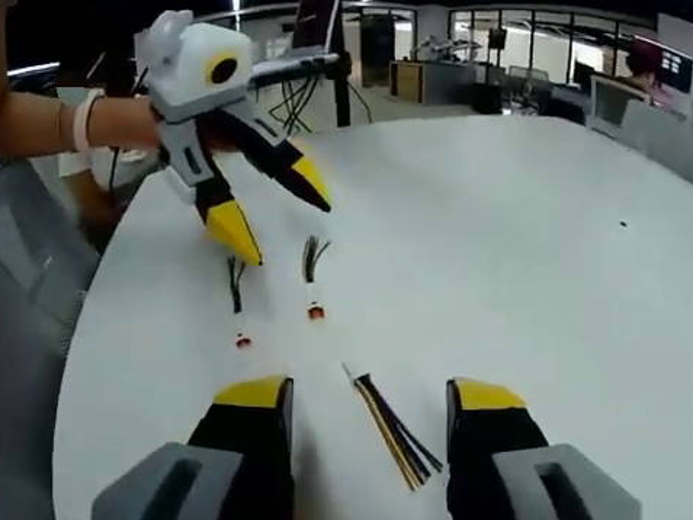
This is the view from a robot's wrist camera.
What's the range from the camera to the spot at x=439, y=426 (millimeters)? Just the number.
137
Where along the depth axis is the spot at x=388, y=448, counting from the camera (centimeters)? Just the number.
13.1
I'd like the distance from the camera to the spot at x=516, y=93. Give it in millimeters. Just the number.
3727
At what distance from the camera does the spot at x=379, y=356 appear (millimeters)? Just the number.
176
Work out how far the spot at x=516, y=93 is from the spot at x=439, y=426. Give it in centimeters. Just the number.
515.5
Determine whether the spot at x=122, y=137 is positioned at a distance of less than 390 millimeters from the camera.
Yes
